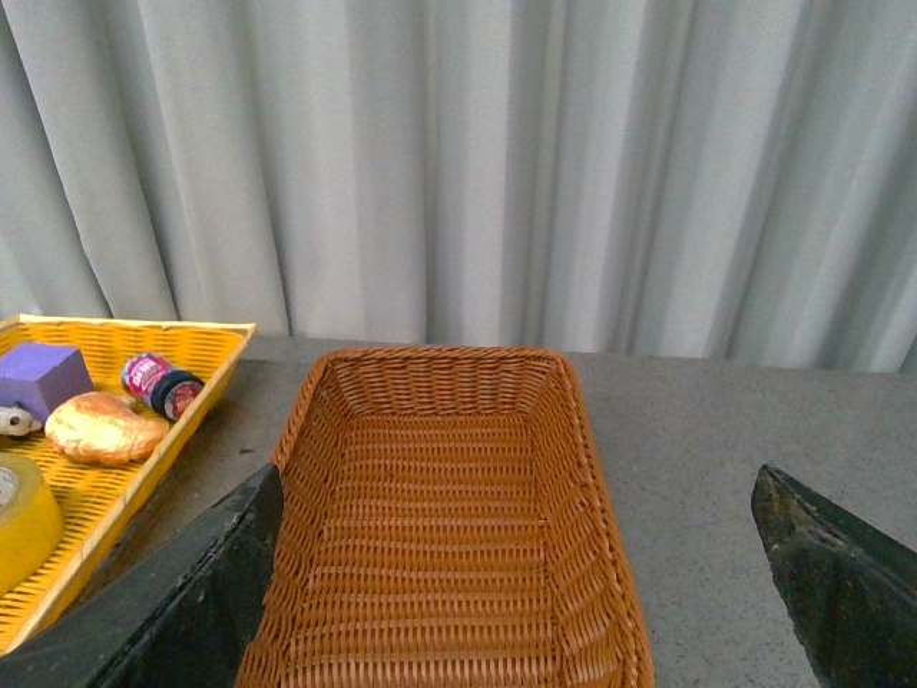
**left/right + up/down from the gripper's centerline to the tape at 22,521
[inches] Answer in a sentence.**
You'd go 12.4 in left and 9.1 in down.

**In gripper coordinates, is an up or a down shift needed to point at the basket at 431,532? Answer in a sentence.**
Move the gripper down.

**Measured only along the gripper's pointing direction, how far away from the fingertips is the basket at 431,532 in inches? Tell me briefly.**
Looks like 9.0 in.

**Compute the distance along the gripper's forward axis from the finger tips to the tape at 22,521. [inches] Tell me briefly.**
Approx. 8.1 in.

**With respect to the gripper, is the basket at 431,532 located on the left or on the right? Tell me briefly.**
Left, I think.

